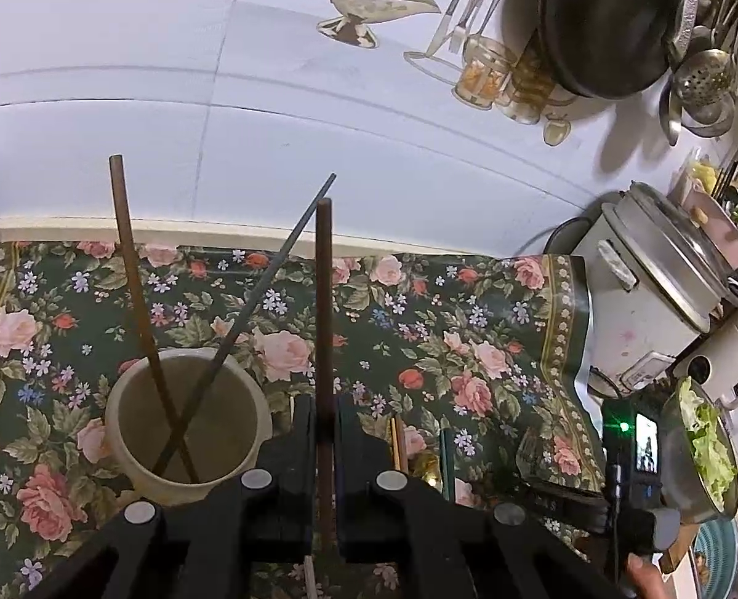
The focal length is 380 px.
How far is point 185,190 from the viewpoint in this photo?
12.83 inches

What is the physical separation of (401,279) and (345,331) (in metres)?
0.12

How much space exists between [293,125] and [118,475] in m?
0.33

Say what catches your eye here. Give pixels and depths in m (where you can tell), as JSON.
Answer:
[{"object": "white rice cooker", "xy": [658, 309]}, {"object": "grey chopstick", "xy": [247, 311]}, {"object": "brown chopstick", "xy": [323, 309]}, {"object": "black wok", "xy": [609, 7]}, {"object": "beige cup", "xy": [186, 425], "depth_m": 0.202}]

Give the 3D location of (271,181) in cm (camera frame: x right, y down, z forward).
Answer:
(-9.5, -11.7, 35.2)

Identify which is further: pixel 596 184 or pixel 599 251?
pixel 596 184

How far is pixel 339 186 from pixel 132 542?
0.37 metres

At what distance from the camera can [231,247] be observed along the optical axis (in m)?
0.38

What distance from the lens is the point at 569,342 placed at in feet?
1.55

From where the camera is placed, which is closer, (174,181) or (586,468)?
(174,181)

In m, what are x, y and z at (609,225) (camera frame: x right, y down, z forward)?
(0.344, -0.106, 0.453)

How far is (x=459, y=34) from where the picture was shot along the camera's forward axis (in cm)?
28.3

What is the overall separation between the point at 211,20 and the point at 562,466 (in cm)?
57.4

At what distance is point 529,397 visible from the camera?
44.0cm

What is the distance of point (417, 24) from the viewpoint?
26.8cm

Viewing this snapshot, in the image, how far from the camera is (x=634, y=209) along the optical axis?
1.374ft

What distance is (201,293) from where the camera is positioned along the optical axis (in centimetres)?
35.0

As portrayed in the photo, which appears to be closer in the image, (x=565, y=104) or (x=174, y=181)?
(x=174, y=181)
